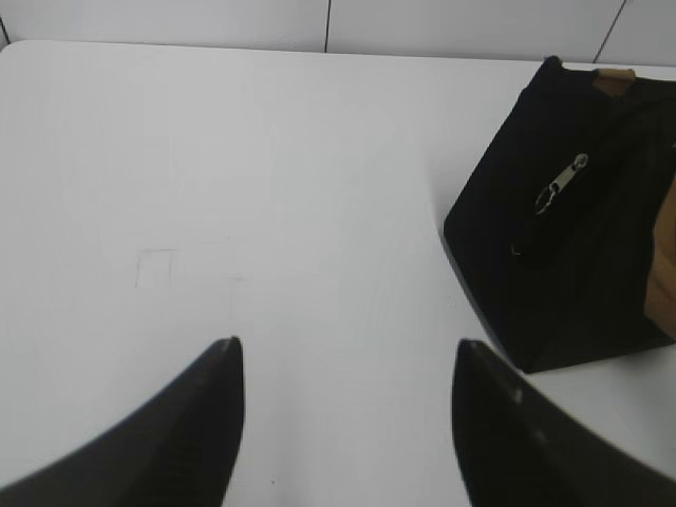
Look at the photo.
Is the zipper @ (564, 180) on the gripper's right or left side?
Right
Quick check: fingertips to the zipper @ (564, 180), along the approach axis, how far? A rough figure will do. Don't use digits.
Twenty-three centimetres
